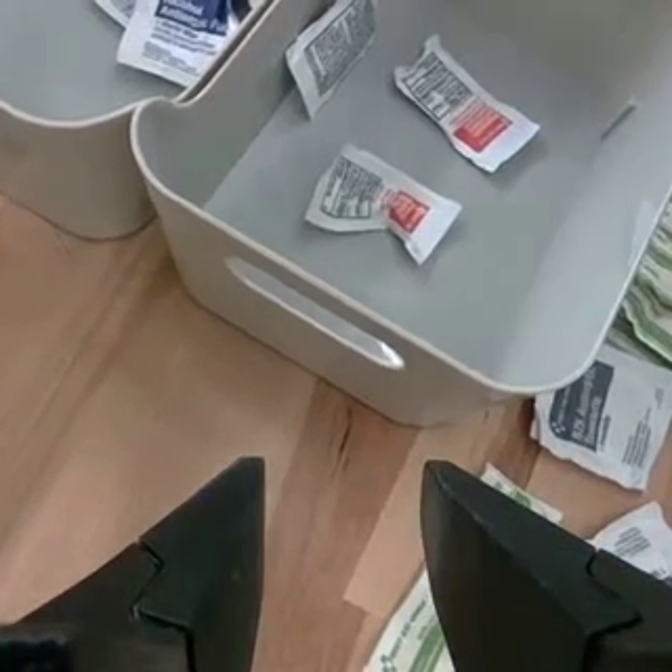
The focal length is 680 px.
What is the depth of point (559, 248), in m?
0.270
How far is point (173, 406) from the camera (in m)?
0.241
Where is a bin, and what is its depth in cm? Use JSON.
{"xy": [465, 332], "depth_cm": 25.7}
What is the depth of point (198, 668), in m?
0.061
